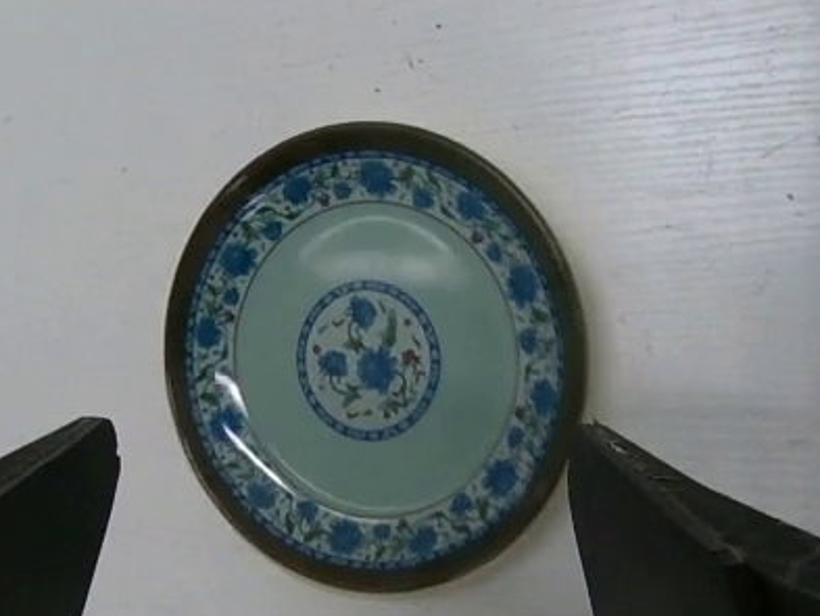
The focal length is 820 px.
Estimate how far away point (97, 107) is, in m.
0.343
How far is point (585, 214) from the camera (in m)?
0.253
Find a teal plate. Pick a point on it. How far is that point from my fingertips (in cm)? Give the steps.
Where the fingertips would meet: at (336, 442), depth: about 14.9 cm
Teal plate: at (374, 337), depth: about 28.4 cm
Ahead = object depth - fingertip depth = 28.4 - 14.9 = 13.5 cm
Right of the fingertips: about 0.8 cm
Down from the fingertips: about -2.1 cm
Straight-line distance = sqrt(ahead^2 + right^2 + down^2) = sqrt(13.5^2 + 0.8^2 + (-2.1)^2) = 13.7 cm
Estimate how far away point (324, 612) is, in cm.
29.9
